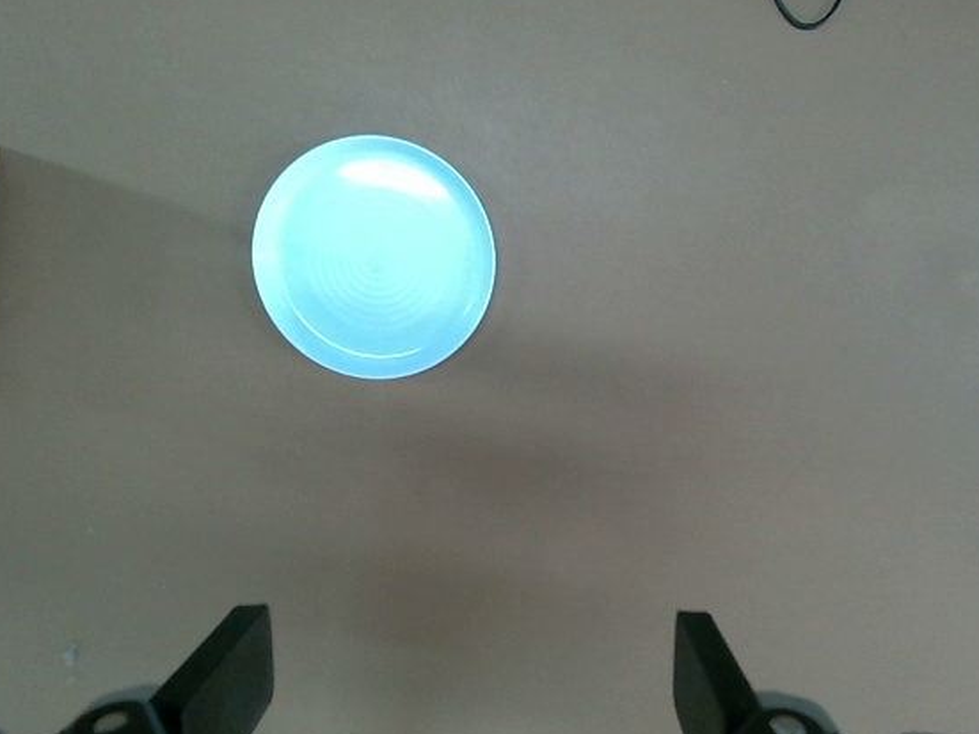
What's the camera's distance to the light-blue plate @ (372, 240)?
about 539 millimetres

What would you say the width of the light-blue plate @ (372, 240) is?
about 186 millimetres

